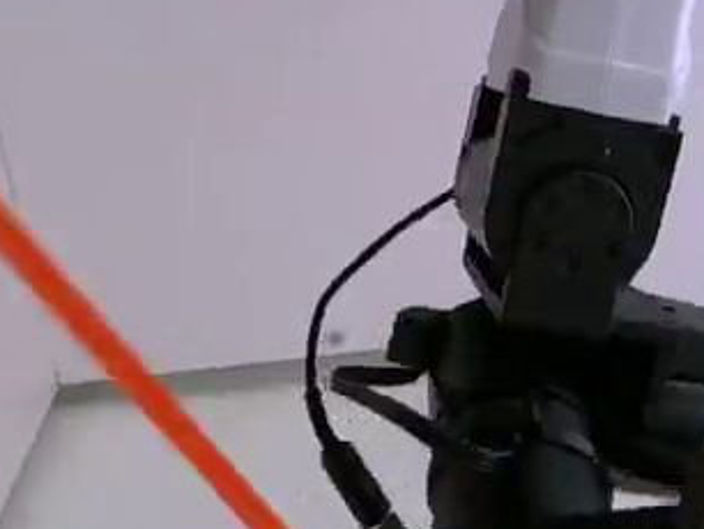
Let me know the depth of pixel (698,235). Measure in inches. I'd estimate 36.9 in.
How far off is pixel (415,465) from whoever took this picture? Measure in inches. It's roughly 33.2 in from the lens.
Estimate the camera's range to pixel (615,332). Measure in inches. The depth is 12.7 in.
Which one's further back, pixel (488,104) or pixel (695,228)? Pixel (695,228) lies farther out.
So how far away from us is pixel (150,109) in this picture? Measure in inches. Somewhere near 33.2 in.
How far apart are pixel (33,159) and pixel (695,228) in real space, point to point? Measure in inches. roughly 25.9 in
